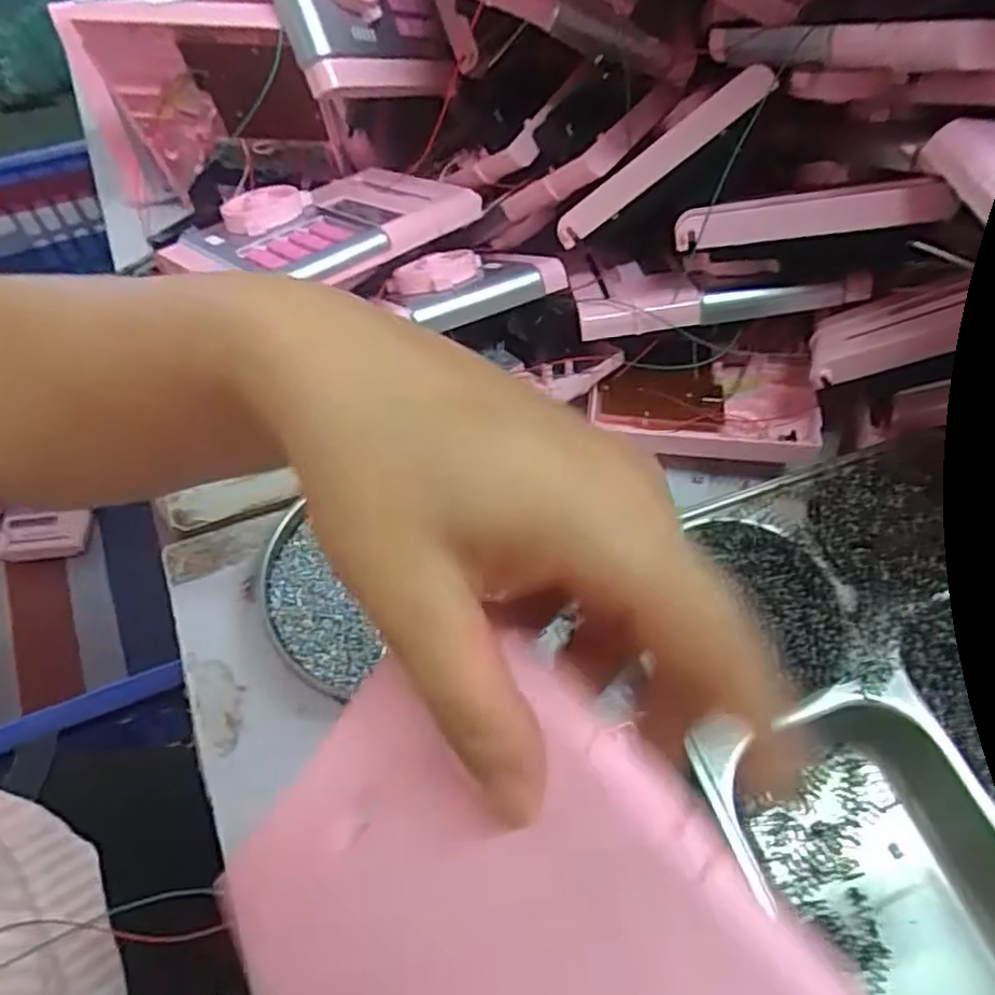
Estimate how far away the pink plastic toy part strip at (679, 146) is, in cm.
38.1
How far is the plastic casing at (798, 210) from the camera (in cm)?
35.8
